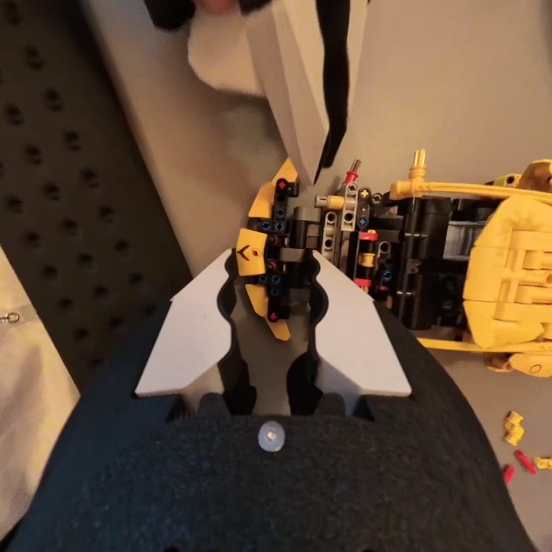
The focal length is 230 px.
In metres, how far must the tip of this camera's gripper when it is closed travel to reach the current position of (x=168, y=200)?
0.081

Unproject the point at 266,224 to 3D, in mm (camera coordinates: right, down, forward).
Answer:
(-6, -31, 137)

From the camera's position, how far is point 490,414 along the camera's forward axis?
19.0cm

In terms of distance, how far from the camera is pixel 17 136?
128 mm

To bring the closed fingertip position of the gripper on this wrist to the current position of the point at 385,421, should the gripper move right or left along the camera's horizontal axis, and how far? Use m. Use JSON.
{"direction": "right", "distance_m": 0.027}

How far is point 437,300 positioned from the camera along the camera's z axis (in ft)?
0.406

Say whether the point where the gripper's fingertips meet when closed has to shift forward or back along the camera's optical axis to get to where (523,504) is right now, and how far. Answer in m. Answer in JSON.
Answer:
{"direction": "forward", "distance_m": 0.052}

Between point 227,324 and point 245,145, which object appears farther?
point 245,145

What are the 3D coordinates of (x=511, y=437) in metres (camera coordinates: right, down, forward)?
(0.190, 0.130, 0.187)

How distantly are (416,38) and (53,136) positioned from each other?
8.85 inches

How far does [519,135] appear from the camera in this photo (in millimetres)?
156

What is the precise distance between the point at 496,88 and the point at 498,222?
122mm

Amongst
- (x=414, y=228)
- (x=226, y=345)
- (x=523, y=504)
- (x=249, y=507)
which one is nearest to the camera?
(x=249, y=507)

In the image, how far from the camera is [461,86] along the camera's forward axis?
15.0 cm

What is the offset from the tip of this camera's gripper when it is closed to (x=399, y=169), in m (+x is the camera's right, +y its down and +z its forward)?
(0.085, -0.058, 0.006)

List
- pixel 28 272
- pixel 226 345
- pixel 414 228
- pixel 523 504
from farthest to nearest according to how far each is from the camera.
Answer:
pixel 523 504 > pixel 28 272 > pixel 414 228 > pixel 226 345

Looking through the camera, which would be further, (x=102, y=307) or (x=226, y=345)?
(x=102, y=307)

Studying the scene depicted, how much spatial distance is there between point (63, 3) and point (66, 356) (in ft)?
0.663

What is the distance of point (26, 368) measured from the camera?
0.520 feet

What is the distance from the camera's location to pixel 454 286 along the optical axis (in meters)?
0.121

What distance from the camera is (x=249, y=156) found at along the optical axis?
0.154 metres

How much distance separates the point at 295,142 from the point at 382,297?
9.7 cm

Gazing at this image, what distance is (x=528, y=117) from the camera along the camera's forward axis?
154mm

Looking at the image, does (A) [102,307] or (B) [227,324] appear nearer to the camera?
(B) [227,324]

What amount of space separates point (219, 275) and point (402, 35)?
18.7cm

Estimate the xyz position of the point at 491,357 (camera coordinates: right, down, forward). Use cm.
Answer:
(12.0, 4.5, 12.9)

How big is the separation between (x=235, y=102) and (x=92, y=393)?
16.8 centimetres
